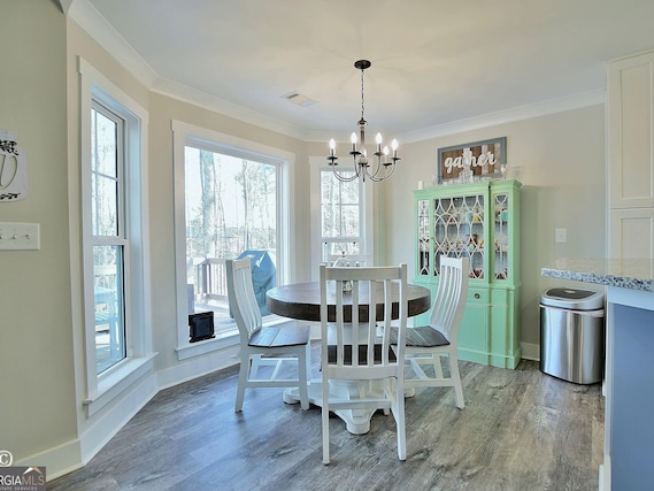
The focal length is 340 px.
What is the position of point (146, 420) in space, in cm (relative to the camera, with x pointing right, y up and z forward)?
(-114, -111, 218)

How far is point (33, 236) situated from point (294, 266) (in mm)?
2283

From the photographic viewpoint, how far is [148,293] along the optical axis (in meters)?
2.53

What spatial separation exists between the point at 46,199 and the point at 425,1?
210 centimetres

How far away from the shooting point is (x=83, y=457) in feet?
5.79

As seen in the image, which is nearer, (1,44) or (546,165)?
(1,44)

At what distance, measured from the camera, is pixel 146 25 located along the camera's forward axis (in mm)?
1956

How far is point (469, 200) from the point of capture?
3.19 meters

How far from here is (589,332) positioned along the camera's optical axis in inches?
98.2

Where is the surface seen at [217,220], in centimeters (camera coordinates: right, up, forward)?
(-101, 24, 319)

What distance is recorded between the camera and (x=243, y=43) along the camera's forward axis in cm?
210

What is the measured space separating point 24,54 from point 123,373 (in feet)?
5.84

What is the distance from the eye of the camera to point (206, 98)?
2894 mm

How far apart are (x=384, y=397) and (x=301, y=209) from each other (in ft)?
7.30

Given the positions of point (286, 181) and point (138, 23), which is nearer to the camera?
point (138, 23)

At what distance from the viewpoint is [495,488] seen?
1.49 metres

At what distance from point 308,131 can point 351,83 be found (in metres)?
1.21

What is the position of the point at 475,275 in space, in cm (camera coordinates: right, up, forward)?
(141, -28, 312)

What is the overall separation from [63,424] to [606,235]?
3884 mm

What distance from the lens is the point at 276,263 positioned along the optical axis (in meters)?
3.65

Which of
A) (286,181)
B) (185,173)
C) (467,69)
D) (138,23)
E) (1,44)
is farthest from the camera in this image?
(286,181)

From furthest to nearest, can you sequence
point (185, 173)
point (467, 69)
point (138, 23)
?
1. point (185, 173)
2. point (467, 69)
3. point (138, 23)
